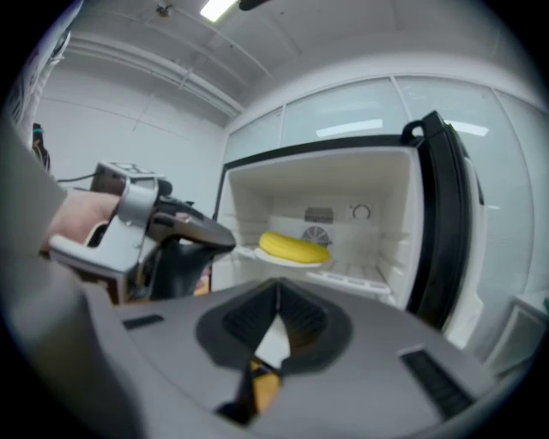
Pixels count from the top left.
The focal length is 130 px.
how far away is the surface at (x=165, y=228) from the surface at (x=177, y=274)
[a] 0.23 meters
[b] 0.11 meters
[c] 0.46 meters
[d] 0.05 meters
-> [d]
Estimate the camera's range to the surface at (x=177, y=274).
[a] 0.06 meters
[b] 0.17 meters
[c] 0.08 meters
[d] 0.12 meters
-> [d]
Measured from the camera, is the surface at (x=186, y=161) farther than the surface at (x=217, y=143)?
[a] Yes
[b] No
-> [b]
